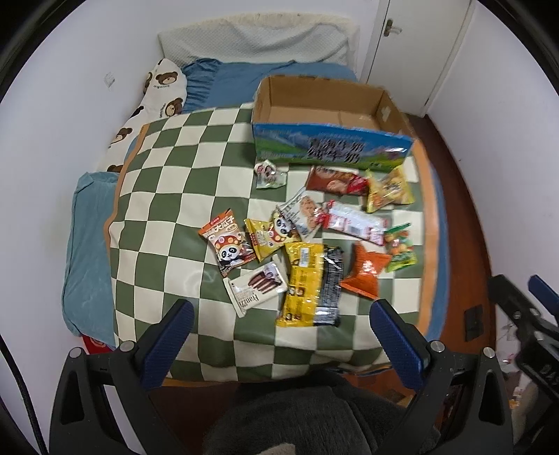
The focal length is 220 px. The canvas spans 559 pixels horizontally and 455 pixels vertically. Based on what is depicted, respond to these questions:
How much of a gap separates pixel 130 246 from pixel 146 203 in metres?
0.11

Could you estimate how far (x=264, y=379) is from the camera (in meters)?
0.43

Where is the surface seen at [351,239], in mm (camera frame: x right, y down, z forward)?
(152, 5, 430)

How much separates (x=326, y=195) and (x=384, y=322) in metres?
0.39

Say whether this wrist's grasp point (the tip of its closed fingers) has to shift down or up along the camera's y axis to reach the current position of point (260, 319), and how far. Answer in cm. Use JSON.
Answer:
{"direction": "down", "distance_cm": 12.6}

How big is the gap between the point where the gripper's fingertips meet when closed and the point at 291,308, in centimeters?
28.4

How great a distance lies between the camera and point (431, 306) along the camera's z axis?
1.326 feet

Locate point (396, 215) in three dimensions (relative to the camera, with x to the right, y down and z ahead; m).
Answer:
(0.270, -0.049, 0.437)

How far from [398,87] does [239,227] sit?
2215mm

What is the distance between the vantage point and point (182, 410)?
0.89 m

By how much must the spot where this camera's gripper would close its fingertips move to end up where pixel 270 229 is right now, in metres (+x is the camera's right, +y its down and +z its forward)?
(-0.016, -0.049, 0.292)

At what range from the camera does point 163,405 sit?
2.897 ft

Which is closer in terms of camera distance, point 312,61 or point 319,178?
point 319,178

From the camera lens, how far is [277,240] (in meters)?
0.42

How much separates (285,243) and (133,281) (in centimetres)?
35.9

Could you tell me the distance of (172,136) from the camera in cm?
51.0

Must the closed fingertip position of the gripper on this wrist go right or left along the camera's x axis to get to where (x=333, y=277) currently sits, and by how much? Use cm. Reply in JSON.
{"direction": "right", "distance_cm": 10.6}

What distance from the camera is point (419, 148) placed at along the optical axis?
17.99 inches

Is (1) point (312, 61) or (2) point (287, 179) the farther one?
(1) point (312, 61)

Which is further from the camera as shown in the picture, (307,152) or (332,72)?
(332,72)

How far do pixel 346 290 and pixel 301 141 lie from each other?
0.31m

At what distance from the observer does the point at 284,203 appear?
1.478ft

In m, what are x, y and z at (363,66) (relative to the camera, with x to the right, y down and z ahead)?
(0.760, -1.521, 1.356)

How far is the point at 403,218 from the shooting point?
0.43 m

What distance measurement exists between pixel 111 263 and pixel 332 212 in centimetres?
55.7
